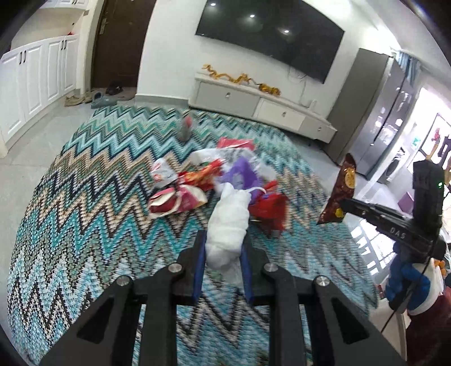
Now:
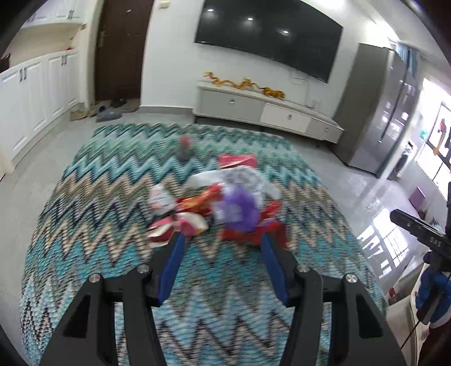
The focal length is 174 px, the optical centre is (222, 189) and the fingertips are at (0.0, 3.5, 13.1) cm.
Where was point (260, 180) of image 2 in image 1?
[257, 162]
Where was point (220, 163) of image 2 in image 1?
[218, 146]
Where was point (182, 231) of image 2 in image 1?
[182, 202]
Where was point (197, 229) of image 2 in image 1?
[198, 202]
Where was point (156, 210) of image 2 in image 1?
[157, 182]
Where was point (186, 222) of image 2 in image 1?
[187, 193]
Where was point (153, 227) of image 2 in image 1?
[154, 197]
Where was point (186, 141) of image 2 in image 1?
[188, 121]
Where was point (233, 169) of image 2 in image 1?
[233, 149]
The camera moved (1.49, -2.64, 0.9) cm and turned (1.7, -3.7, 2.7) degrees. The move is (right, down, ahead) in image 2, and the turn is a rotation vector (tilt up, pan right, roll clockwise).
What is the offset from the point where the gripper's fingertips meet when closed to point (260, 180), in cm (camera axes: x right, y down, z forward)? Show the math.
Same point in image 1: (257, 162)
Lens distortion: small
Corrected for the turn = (257, 162) rotated by (-1.7, 3.7, -2.7) degrees = (267, 165)
Disparity in y = 165 - 180 = -15 px
Pixels from centre = 165 - 189 = -24 px
Depth = (focal length * move down - pixels from centre * move ahead) / disparity = (174 * (-2.64) - (-24) * 0.9) / (-15) = (-459.36 - (-21.6)) / (-15) = -437.76 / (-15) = 29.2 cm
Right of the camera = (x - centre x) * depth / focal length = (260 - 222) * 29.2 / 174 = 6.4 cm
Down from the camera = (y - centre y) * depth / focal length = (180 - 189) * 29.2 / 174 = -1.5 cm
Offset = (right, down, depth) - fingertips = (6.4, -1.5, 29.2) - (0.0, 3.5, 13.1) = (6.4, -5.0, 16.1) cm
Would the fingertips close on that exact spot? no
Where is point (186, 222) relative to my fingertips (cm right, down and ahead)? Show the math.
Same point in image 1: (187, 193)
Lens distortion: small
Corrected for the turn = (187, 193) rotated by (-1.7, 3.7, -2.7) degrees = (199, 199)
Disparity in y = 199 - 222 = -23 px
Pixels from centre = 199 - 189 = 10 px
Depth = (focal length * move down - pixels from centre * move ahead) / disparity = (174 * (-2.64) - 10 * 0.9) / (-23) = (-459.36 - 9) / (-23) = -468.36 / (-23) = 20.4 cm
Right of the camera ≈ -4.4 cm
Down from the camera ≈ 3.9 cm
Offset = (right, down, depth) - fingertips = (-4.4, 3.9, 20.4) - (0.0, 3.5, 13.1) = (-4.4, 0.4, 7.3) cm
Would the fingertips close on that exact spot? no
